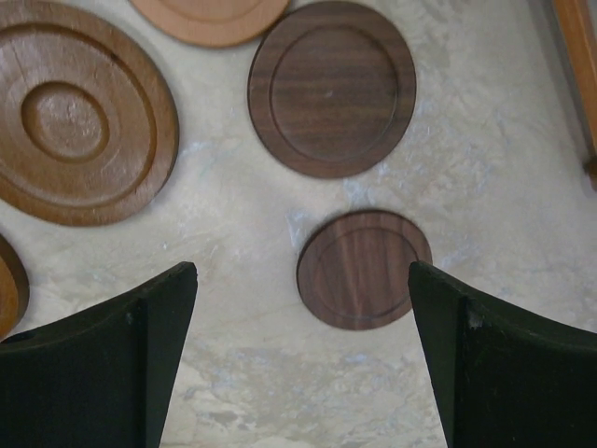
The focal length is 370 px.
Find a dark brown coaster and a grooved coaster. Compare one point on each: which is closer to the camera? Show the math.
Dark brown coaster: pixel (332, 79), depth: about 19.0 cm
Grooved coaster: pixel (355, 261), depth: about 23.5 cm
Depths: 19.0 < 23.5
Answer: dark brown coaster
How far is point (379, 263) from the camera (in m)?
0.237
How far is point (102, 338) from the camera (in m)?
0.081
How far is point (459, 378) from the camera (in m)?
0.102
